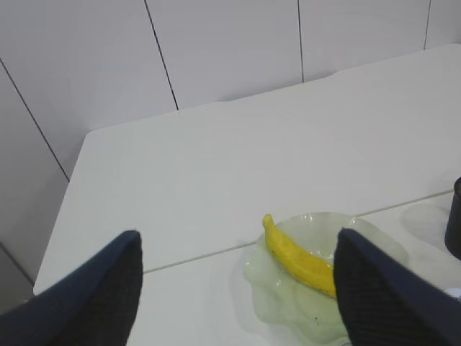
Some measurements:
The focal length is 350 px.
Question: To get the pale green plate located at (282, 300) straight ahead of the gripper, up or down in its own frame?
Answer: down

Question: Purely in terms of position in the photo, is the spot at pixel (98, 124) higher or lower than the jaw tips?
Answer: higher

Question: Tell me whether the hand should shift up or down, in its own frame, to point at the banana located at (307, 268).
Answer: down

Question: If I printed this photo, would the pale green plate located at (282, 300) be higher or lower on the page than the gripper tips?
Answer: lower

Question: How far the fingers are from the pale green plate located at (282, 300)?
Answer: about 418 mm

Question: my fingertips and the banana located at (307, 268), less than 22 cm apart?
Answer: no

